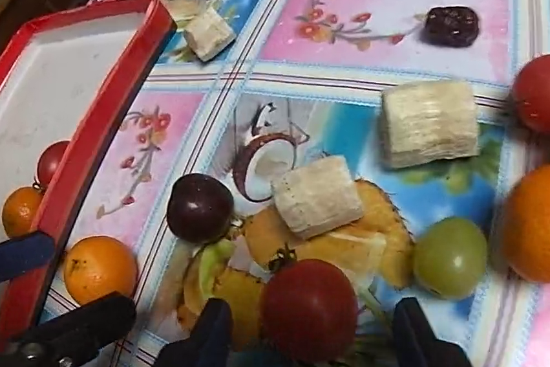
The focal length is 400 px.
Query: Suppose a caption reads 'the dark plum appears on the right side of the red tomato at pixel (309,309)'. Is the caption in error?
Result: Yes
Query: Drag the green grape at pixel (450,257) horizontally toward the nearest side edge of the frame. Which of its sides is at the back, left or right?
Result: Left
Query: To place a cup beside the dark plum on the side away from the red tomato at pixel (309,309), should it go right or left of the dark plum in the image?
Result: Left
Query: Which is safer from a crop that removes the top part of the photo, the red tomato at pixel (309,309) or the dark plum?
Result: The red tomato
